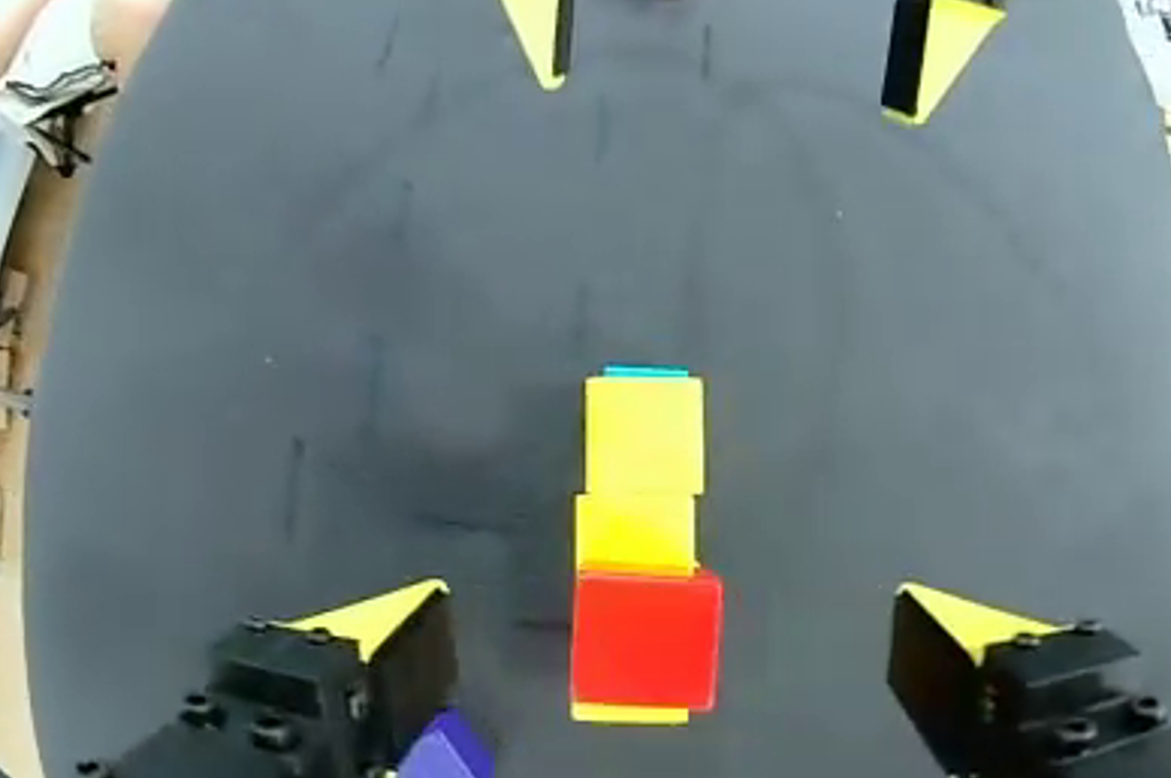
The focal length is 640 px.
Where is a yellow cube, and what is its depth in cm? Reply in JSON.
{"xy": [644, 420], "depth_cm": 16.5}
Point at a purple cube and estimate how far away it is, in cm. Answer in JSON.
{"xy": [448, 767], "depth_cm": 18.9}
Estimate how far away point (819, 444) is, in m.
0.26
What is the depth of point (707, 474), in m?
0.25
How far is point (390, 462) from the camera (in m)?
0.24
